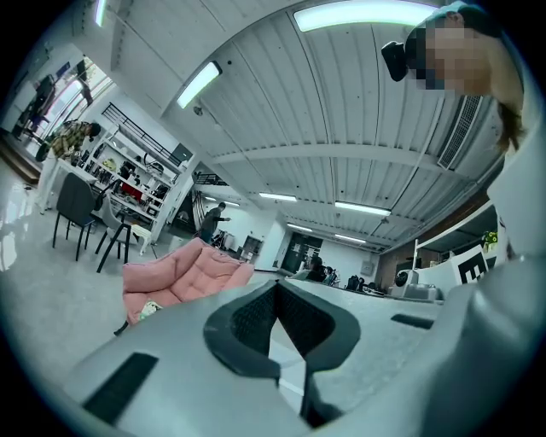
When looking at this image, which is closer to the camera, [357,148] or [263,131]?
[357,148]

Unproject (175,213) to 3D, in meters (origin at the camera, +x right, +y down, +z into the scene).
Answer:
(-3.764, -0.074, 4.198)

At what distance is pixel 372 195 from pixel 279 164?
2.186 meters

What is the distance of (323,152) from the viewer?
6.139ft

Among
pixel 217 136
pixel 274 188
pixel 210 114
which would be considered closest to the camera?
pixel 210 114

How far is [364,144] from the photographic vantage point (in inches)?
60.00

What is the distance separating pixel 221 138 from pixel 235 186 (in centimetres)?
199.7

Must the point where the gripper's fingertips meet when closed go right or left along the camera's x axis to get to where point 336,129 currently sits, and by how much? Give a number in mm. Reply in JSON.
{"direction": "right", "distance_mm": 867}

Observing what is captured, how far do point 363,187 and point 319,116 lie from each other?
169.1 cm

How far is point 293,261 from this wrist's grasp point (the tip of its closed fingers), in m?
5.084

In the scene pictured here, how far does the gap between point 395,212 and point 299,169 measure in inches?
102.12

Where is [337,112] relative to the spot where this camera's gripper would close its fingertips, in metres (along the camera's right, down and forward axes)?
(0.791, -1.375, 1.179)

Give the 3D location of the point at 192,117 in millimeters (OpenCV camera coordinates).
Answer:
(-1759, -2110, 2087)

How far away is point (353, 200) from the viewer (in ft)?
9.438

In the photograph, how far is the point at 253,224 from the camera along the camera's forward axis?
489.4 centimetres

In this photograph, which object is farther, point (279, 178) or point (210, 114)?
point (279, 178)

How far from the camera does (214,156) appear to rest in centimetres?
338.5

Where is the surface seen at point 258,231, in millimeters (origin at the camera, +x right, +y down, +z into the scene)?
(-590, 601, 4798)

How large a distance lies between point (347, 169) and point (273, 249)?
3.785 metres

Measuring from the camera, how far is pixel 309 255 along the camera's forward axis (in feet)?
15.676

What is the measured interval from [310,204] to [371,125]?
2.746 metres

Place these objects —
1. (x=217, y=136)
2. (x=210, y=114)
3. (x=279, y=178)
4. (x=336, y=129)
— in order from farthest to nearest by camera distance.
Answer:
(x=279, y=178) → (x=217, y=136) → (x=210, y=114) → (x=336, y=129)

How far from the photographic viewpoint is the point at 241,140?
2.458 metres

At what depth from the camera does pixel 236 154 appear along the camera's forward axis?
2895 mm

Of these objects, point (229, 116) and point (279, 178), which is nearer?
point (229, 116)

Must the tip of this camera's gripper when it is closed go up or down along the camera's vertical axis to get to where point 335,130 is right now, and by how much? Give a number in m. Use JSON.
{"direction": "up", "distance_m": 1.272}

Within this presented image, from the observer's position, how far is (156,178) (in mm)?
2068
